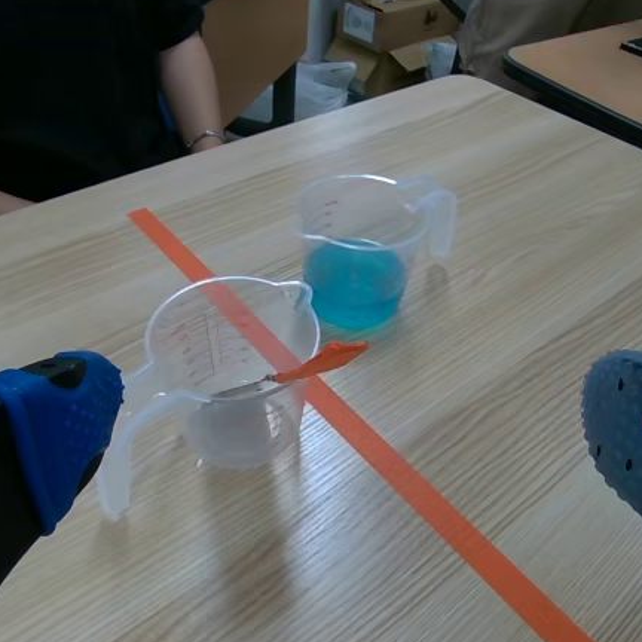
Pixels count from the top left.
Does the cup have a width smaller than 0.3m? -> yes
The location of the cup @ (366, 222): how do I move the blue liquid @ (358, 284) there, using the camera's left/right, up/down and forward/back? In m, please. -> 0.010 right, 0.055 up and 0.049 forward
